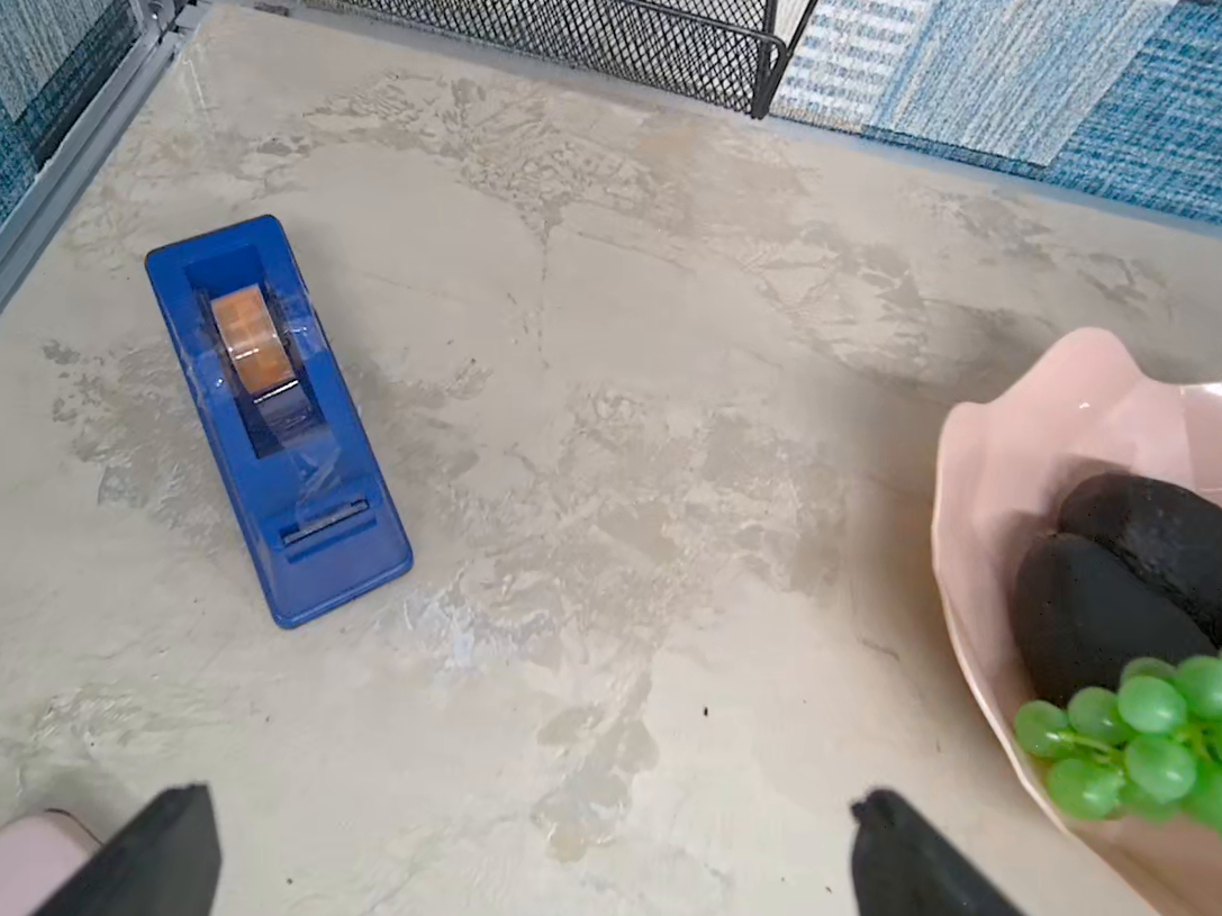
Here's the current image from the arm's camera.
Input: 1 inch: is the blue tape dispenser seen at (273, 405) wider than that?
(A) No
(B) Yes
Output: B
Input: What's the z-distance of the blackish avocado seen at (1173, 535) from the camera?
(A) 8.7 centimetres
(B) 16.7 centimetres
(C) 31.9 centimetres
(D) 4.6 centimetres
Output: C
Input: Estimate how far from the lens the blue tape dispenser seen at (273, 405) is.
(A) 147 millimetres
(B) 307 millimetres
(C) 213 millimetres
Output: B
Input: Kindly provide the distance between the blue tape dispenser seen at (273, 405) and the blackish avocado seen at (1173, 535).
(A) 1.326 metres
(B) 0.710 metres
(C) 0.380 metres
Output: C
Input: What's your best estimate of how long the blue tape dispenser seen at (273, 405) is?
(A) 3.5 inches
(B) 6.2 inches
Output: B
